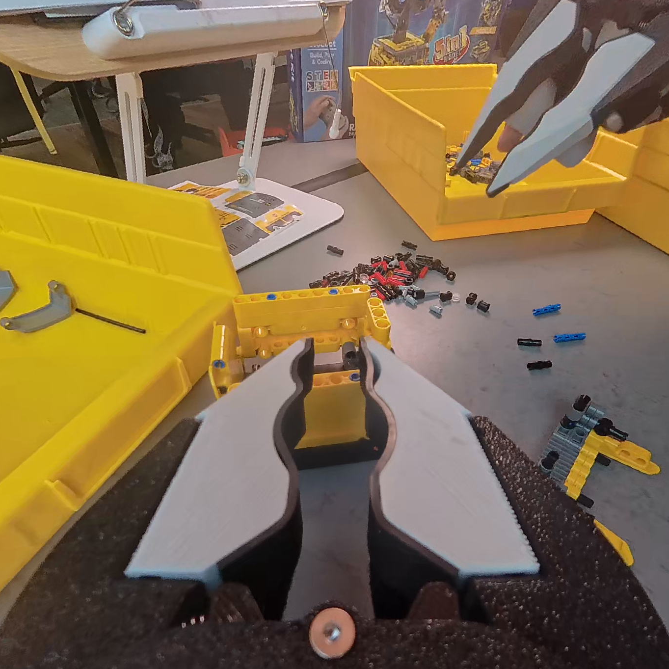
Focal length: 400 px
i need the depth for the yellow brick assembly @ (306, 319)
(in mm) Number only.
215

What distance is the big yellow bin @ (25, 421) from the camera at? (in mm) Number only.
229

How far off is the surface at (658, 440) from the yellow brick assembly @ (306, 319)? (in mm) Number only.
219

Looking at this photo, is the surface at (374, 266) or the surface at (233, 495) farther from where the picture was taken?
surface at (374, 266)

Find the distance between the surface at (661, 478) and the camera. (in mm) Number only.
203

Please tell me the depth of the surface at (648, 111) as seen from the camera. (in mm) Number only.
253

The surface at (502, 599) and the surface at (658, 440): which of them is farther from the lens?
surface at (658, 440)

